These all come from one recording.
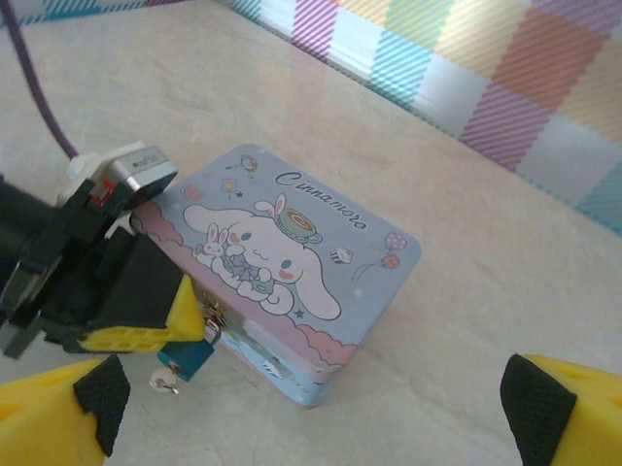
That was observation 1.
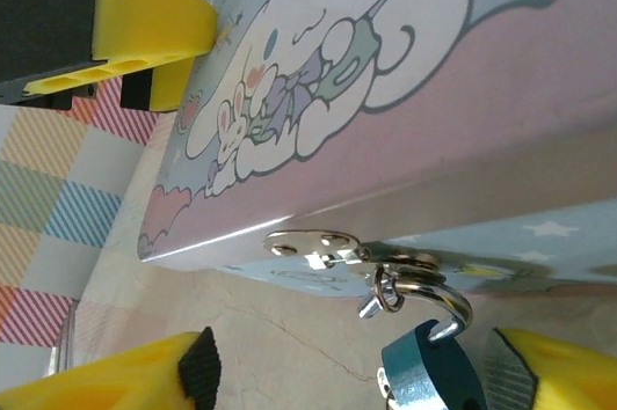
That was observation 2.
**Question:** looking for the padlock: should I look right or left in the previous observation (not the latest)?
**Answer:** Left.

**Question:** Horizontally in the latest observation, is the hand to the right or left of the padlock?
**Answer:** Left.

